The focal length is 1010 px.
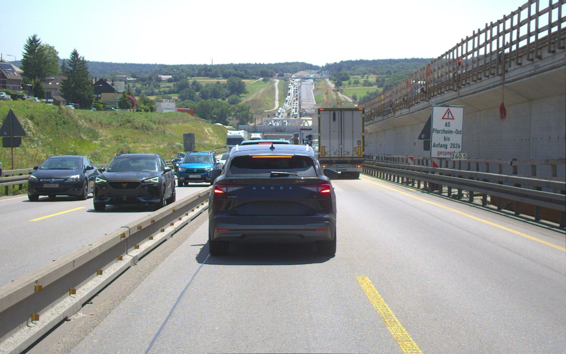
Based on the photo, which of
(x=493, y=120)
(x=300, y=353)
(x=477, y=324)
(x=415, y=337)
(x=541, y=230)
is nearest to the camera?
(x=300, y=353)

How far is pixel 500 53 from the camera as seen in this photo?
127 feet

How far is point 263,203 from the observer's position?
13384 mm

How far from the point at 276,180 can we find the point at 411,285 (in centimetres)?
286

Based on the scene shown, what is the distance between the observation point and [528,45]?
34239mm

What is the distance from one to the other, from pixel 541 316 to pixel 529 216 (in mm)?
13955

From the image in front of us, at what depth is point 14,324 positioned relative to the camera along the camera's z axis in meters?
7.46

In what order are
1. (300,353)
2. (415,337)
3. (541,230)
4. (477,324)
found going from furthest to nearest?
(541,230) > (477,324) > (415,337) > (300,353)

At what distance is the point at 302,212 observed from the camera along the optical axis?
13.4m

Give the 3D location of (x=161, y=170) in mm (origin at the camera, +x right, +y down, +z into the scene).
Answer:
(-3281, -78, 27716)

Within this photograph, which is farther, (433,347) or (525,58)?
(525,58)

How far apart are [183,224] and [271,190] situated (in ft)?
17.7

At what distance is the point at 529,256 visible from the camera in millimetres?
14557

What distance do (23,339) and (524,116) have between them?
1361 inches

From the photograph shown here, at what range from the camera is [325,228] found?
13367 mm

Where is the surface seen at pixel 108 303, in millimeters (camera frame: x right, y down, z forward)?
(-1758, 1312, 10268)

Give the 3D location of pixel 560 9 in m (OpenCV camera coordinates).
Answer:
(8.27, -4.81, 29.87)

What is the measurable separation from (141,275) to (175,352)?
4.75 metres

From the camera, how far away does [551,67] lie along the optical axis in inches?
1238

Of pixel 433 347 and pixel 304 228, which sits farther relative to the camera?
pixel 304 228

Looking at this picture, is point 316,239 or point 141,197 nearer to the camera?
point 316,239

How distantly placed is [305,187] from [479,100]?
33865 mm

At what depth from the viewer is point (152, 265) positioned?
43.7ft
